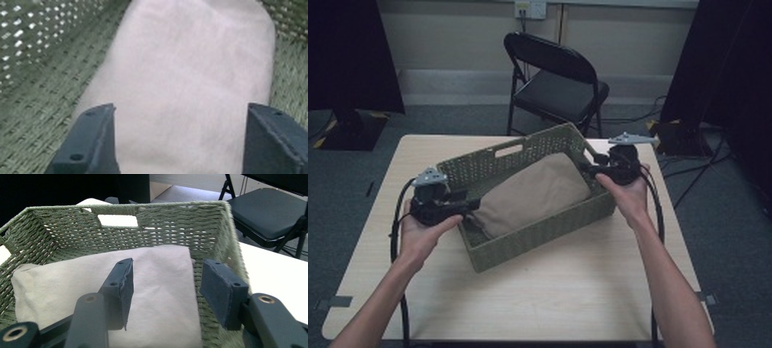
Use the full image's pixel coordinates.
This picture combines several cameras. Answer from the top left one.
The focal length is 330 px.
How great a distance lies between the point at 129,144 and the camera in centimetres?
19.6

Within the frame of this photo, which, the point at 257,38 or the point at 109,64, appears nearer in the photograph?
the point at 109,64

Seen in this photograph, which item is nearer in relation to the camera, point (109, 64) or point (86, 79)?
point (109, 64)

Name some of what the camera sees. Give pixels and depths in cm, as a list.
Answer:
- cloth [192, 92]: 24.9 cm

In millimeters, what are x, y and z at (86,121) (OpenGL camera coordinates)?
(-19, -10, -93)

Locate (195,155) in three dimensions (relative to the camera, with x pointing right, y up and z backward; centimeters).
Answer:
(2.8, -4.6, -21.7)

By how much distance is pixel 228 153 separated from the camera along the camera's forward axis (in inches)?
9.28

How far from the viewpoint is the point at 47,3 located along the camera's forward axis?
0.905 ft

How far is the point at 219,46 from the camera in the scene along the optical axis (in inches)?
11.97

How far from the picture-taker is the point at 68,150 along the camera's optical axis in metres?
0.077

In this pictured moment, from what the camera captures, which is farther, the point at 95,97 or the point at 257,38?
the point at 257,38

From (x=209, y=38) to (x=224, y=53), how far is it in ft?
0.064

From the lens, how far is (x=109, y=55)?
0.810 ft

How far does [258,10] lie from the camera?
374 mm

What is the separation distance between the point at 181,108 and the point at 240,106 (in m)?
0.062

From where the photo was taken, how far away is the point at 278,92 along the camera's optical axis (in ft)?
1.151

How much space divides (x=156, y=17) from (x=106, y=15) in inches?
4.66

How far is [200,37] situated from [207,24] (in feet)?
0.081
